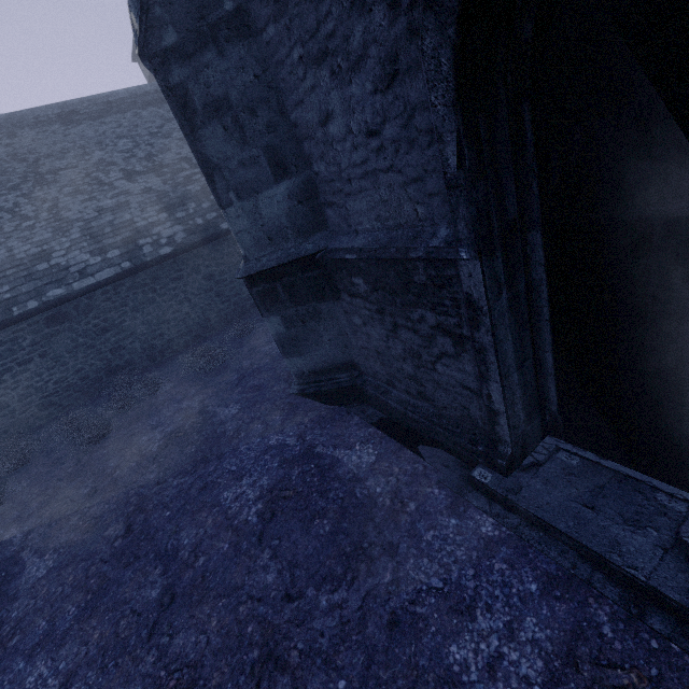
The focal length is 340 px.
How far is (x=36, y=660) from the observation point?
11.7 ft

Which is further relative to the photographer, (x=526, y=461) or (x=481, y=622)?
(x=526, y=461)

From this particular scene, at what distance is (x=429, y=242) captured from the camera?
2.90 m

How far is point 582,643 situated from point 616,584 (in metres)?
0.49

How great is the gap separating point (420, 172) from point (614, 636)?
356 centimetres

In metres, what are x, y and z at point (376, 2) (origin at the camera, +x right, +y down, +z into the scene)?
(0.22, -2.32, 2.34)

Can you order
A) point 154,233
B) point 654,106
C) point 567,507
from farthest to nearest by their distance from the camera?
1. point 154,233
2. point 567,507
3. point 654,106

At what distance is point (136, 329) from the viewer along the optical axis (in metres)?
10.6

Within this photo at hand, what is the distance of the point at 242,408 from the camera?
6656 millimetres

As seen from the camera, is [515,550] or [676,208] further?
[515,550]

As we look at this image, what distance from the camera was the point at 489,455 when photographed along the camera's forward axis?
3352 mm

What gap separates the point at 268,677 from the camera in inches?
108

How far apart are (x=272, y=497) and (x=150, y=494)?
2312 mm

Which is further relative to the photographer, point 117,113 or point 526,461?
point 117,113

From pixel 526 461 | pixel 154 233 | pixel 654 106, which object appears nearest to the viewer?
pixel 654 106

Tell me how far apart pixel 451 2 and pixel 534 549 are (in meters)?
3.79

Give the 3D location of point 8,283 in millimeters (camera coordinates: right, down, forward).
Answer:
(-9171, -1658, 9391)

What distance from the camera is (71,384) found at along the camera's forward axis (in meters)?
10.0

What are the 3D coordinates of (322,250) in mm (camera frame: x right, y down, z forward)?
(-279, -1189, 4348)

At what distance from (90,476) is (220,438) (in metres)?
2.70

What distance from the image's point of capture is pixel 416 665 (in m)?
2.51

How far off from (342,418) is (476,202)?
12.4 ft

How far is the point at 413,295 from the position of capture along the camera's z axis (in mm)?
3236
